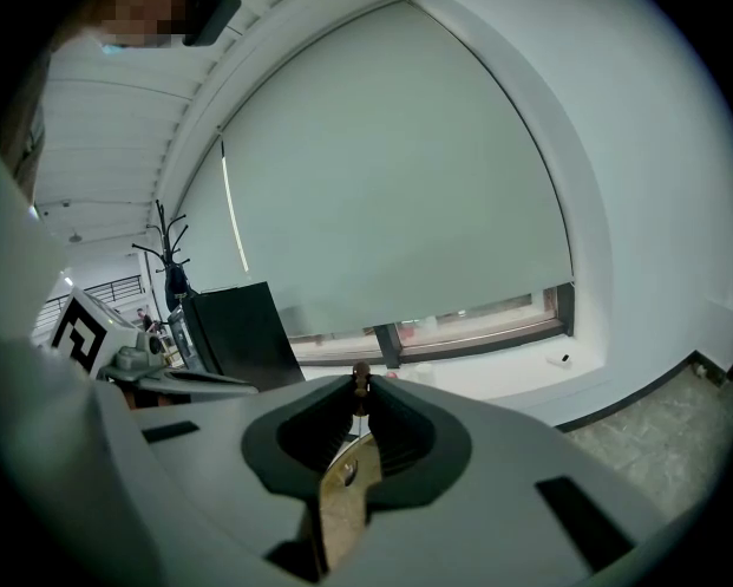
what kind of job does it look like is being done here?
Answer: picking up or moving a small object
Does the camera see the spot at (x=358, y=374) at a greater distance than the spot at (x=308, y=261)? (Y/N)
Answer: N
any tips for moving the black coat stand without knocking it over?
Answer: grip the pole and keep it upright
Along the viewing direction, how far away is the spot at (x=287, y=226)?
Answer: ~90.8 cm
What distance separates the spot at (x=385, y=155) from the camera?
Answer: ~63.2 cm
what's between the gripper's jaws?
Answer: a shiny, gold-brown metal-looking object
Report the depth value at the spot at (x=410, y=346).
Answer: ~100.9 cm
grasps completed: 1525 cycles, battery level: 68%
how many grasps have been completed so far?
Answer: 1525 cycles have been completed so far.
